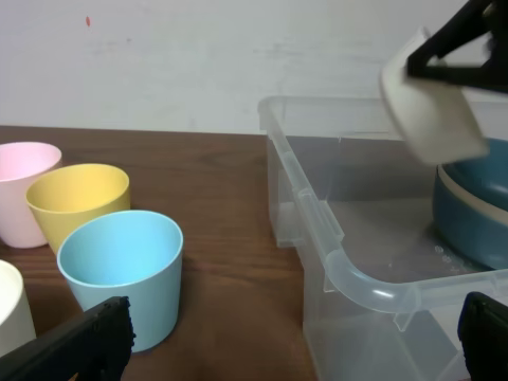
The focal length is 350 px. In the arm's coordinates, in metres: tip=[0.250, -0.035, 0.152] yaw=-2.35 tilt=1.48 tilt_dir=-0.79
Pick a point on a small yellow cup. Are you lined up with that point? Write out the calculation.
Small yellow cup: pixel (80, 192)
Spot straight below the gripper: below the picture
Error right in the picture ≈ -0.179 m
Error up in the picture ≈ 0.204 m
Picture right, in the arm's axes = (cos(yaw), sin(yaw)) = (cos(-2.35), sin(-2.35)) = (-0.703, -0.711)
Picture up, in the arm's axes = (-sin(yaw), cos(yaw)) = (0.711, -0.703)
Move = error right · picture right + error up · picture up = -0.179 · (-0.703, -0.711) + 0.204 · (0.711, -0.703) = (0.271, -0.016) m
Goal = tip + move = (0.250, -0.035) + (0.271, -0.016) = (0.521, -0.051) m
Length of the move = √(0.271² + (-0.016)²) = 0.271 m
Lined up (within 0.02 m)? 0.271 ≥ 0.02, so no
